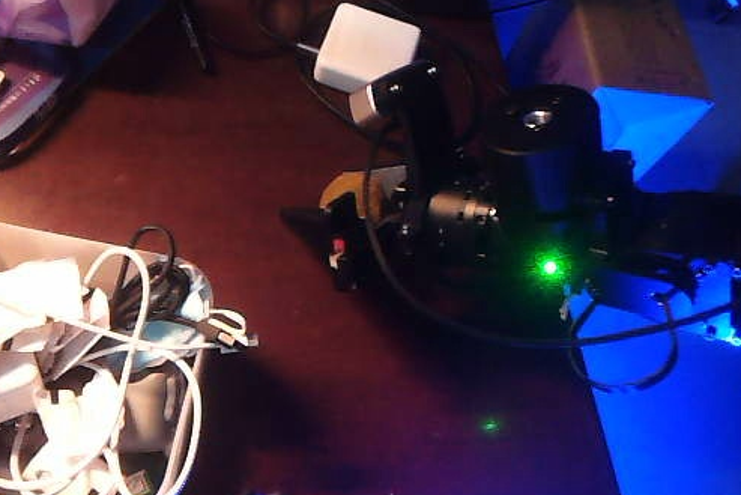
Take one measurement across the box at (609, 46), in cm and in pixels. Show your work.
Physical size ≈ 18.1 cm
Edge pixels: (550, 1), (701, 116)
Size in pixels = √((701 - 550)² + (116 - 1)²) = 190 px
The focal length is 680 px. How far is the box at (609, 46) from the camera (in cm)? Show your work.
Depth = focal length × physical size / size in pixels = 680 × 18.1 / 190 = 64.8 cm
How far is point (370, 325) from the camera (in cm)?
50.2
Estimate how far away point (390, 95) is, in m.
0.424
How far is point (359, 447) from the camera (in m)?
0.459
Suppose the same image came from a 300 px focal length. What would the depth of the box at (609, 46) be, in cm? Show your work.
Depth = focal length × physical size / size in pixels = 300 × 18.1 / 190 = 28.6 cm
